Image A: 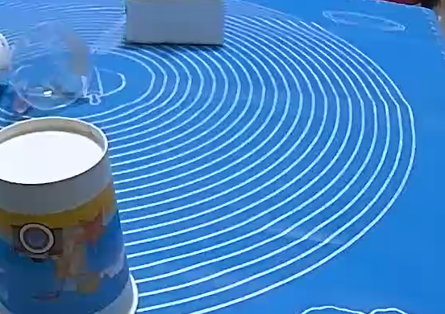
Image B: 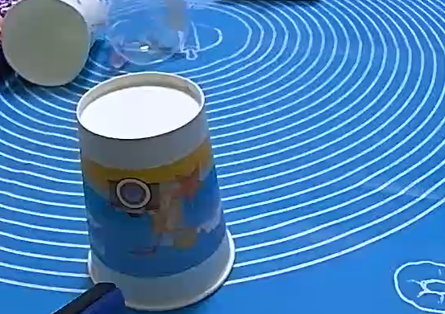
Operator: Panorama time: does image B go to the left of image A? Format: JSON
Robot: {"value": "yes"}
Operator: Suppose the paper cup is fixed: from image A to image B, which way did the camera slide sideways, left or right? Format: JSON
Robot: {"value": "left"}
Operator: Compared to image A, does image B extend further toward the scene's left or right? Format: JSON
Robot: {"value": "left"}
